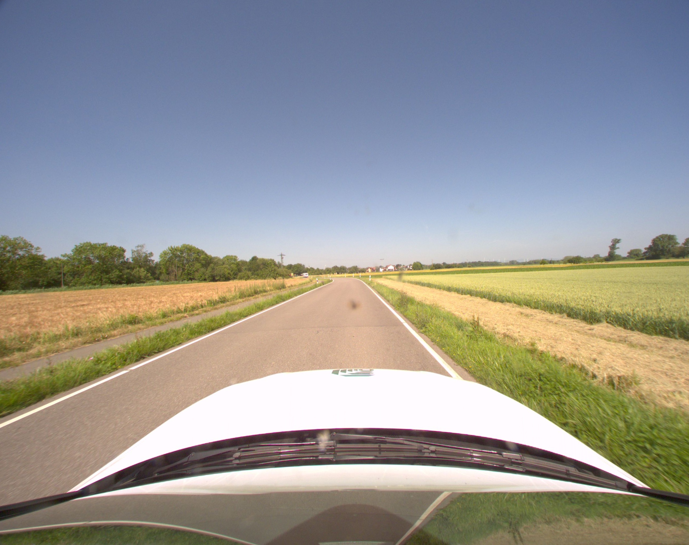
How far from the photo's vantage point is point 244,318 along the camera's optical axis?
9.81 m

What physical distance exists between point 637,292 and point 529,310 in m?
7.35

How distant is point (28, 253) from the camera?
6195 centimetres

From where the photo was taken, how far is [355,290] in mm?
21052

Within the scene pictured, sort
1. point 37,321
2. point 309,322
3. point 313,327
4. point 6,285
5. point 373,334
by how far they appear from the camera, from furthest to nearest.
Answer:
point 6,285 → point 37,321 → point 309,322 → point 313,327 → point 373,334

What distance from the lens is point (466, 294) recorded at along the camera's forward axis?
1923 centimetres

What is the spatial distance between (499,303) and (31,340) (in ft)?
61.1

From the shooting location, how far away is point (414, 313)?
25.8ft

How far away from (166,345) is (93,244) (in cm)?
10521

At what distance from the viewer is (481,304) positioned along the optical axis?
14334 millimetres

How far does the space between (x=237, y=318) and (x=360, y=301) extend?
5991mm

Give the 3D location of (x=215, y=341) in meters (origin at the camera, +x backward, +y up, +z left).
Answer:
(-6.43, -1.72, 3.34)

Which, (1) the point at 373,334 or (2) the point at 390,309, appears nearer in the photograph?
(1) the point at 373,334

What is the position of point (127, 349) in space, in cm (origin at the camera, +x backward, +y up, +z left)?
(-529, -159, 456)

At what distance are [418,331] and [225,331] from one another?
5490mm

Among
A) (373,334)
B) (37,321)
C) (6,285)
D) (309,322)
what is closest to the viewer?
(373,334)

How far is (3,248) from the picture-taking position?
60488mm

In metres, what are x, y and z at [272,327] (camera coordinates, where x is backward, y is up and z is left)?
(-7.53, -1.64, 2.23)

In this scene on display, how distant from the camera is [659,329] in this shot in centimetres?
698

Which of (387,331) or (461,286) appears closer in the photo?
(387,331)

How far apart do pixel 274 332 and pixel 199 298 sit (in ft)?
41.3

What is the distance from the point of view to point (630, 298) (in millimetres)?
11168

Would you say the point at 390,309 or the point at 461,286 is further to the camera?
the point at 461,286
